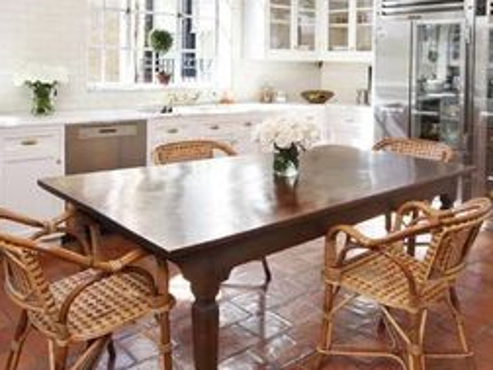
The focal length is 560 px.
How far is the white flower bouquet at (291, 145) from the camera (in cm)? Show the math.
Opposite edges: (253, 138), (320, 138)
True size ≈ 31.8 cm
Size in pixels = 320 - 253 = 67 px
Depth = focal length · true size / size in pixels = 560 · 31.8 / 67 = 265.8 cm
